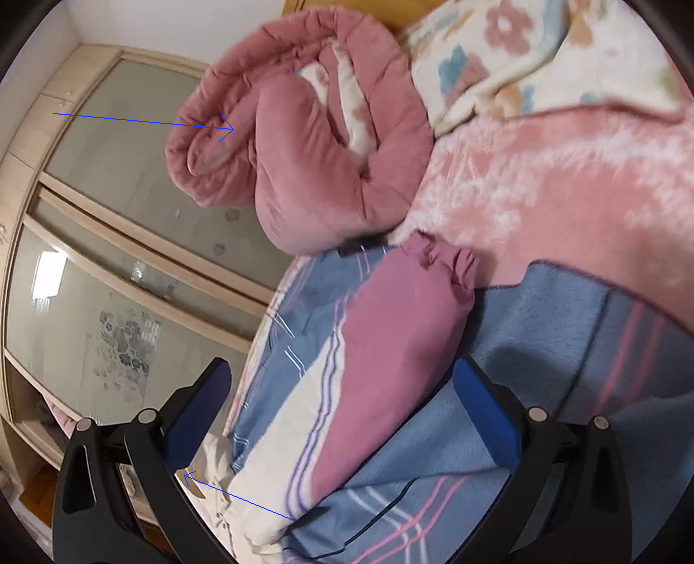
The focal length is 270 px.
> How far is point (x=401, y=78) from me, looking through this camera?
About 32.0 centimetres
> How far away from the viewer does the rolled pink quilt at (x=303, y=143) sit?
About 35.7 centimetres
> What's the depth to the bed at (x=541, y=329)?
About 10.3 centimetres
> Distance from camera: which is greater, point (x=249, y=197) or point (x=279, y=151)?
Point (x=249, y=197)
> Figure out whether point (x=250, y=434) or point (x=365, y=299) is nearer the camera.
Point (x=365, y=299)
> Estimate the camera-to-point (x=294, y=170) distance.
About 36.3 centimetres
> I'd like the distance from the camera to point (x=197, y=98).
About 42.2 centimetres
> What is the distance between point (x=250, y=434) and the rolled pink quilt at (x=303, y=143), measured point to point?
About 60.4 centimetres
